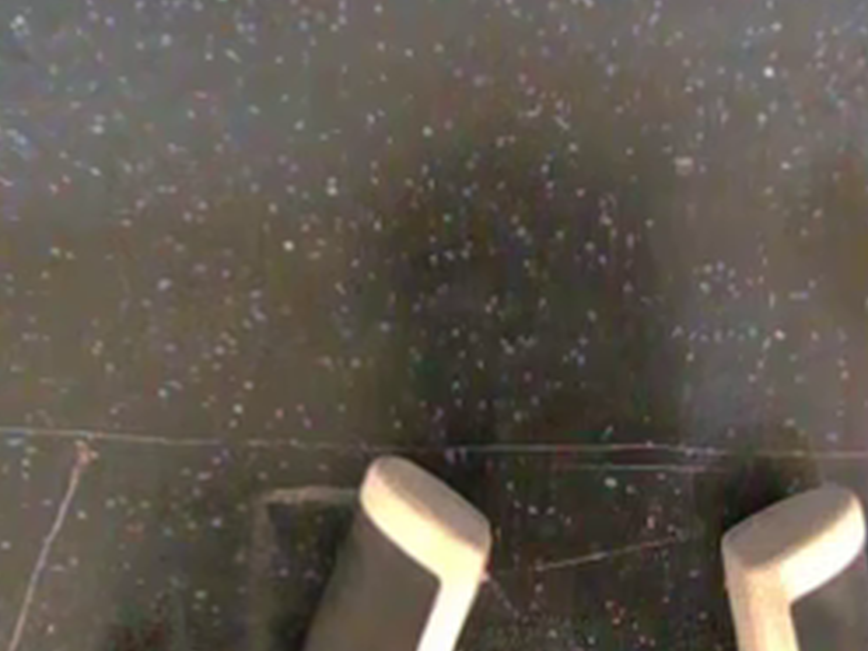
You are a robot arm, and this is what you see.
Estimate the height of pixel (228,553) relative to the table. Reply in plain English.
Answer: It's 0 millimeters up.
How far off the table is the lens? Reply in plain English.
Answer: The camera is at 107 millimeters.
